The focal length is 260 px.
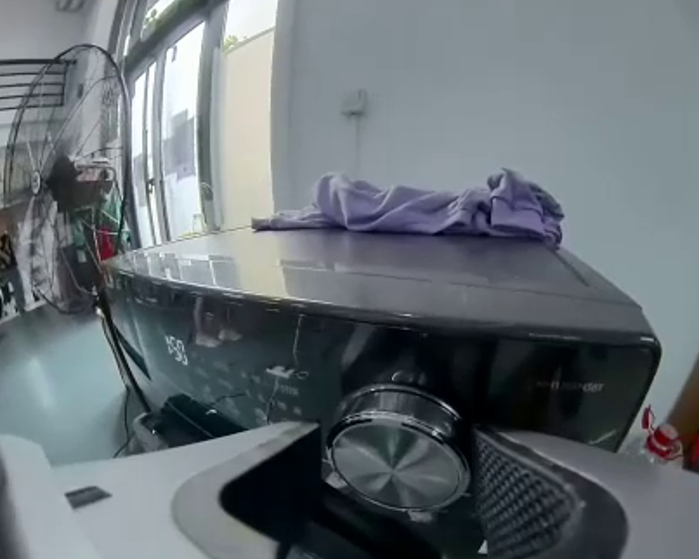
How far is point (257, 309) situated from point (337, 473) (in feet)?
0.276

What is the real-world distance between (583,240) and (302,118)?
1027 millimetres

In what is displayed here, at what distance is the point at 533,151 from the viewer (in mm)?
578

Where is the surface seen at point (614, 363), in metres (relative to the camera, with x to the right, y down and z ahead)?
(0.095, 0.030, 0.062)

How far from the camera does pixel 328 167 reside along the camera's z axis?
909mm

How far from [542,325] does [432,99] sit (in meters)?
0.838

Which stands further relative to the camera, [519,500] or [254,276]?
[254,276]

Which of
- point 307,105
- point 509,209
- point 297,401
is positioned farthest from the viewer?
point 307,105

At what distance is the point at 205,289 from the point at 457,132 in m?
0.786

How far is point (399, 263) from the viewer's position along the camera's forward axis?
0.165m

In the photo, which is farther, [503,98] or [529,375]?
[503,98]

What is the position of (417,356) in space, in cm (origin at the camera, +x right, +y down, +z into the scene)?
(2.6, 3.1, 9.8)

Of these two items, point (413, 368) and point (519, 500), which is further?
point (413, 368)

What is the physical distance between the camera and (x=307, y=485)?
9.1 cm

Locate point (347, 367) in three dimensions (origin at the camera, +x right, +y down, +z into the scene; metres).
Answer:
(-0.001, 0.037, 0.108)

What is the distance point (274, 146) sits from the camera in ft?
3.272

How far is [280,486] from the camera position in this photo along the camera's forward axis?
77 mm

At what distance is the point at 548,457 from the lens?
56mm

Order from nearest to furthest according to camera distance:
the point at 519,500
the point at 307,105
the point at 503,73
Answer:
1. the point at 519,500
2. the point at 503,73
3. the point at 307,105

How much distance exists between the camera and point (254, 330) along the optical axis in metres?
0.126

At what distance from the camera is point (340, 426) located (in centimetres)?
10.0

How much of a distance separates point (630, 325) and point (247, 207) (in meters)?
1.752

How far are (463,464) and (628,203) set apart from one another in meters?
0.869
